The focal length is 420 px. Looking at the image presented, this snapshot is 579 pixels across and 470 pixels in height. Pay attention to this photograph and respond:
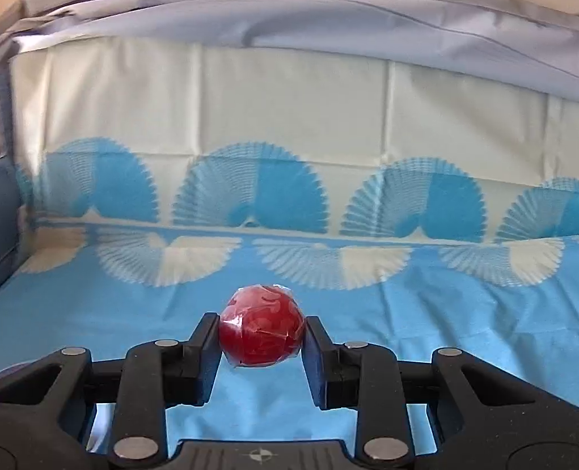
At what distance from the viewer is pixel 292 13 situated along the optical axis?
24.34 inches

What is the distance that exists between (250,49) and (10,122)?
50.7cm

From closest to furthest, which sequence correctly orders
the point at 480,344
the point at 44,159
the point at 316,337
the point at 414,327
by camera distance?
the point at 316,337 → the point at 480,344 → the point at 414,327 → the point at 44,159

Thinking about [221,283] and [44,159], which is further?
[44,159]

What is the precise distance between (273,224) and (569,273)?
0.537 meters

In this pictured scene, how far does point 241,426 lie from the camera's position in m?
0.419

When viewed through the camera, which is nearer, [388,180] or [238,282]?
[238,282]

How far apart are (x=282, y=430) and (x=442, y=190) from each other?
1.611 feet

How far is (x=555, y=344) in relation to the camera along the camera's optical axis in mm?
496

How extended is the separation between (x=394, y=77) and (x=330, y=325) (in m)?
0.411

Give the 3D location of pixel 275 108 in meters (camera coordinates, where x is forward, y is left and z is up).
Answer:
(0.682, 0.022, 0.210)

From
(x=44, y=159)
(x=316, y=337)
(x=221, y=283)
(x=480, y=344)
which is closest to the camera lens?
(x=316, y=337)

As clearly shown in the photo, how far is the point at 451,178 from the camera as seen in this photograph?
70.1cm

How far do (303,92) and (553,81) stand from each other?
459 millimetres

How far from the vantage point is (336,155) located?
0.702m

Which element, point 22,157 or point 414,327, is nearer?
point 414,327

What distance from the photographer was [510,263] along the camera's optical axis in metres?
0.663

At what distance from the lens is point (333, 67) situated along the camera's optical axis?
65.8cm

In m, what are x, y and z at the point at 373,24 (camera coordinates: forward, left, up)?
(0.623, -0.141, 0.340)

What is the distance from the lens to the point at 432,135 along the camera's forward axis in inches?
26.86

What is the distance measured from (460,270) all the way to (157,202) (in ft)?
1.749

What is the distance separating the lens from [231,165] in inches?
27.99

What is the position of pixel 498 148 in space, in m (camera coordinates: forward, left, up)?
(0.680, -0.372, 0.151)
